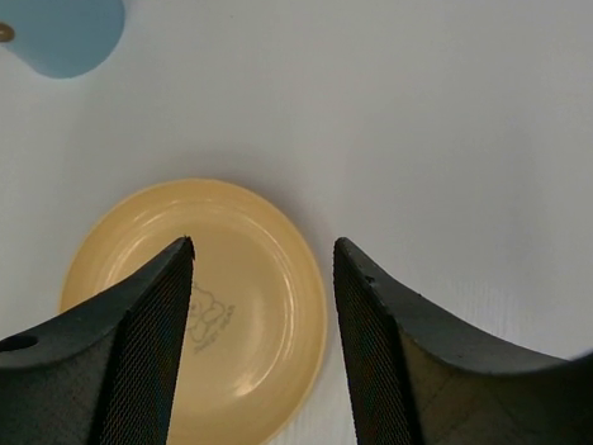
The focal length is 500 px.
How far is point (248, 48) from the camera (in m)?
0.421
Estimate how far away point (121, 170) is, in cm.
41.3
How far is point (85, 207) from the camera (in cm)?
40.9
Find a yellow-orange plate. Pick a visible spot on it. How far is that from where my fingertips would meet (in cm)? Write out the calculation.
Where the fingertips would meet: pixel (259, 245), depth ≈ 14.9 cm
Yellow-orange plate: pixel (254, 345), depth ≈ 35.6 cm
Ahead = object depth - fingertip depth = 35.6 - 14.9 = 20.7 cm
Right of the fingertips ≈ -0.9 cm
Down from the fingertips ≈ 10.0 cm
Straight-line distance = √(ahead² + right² + down²) = √(20.7² + (-0.9)² + 10.0²) = 23.0 cm
